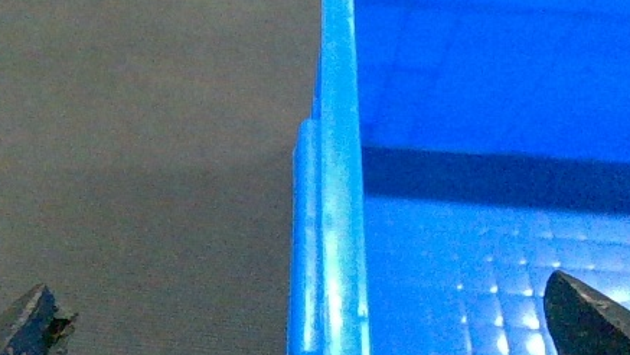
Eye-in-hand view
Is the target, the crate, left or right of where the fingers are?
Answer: Right
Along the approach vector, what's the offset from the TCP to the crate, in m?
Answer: 0.283 m
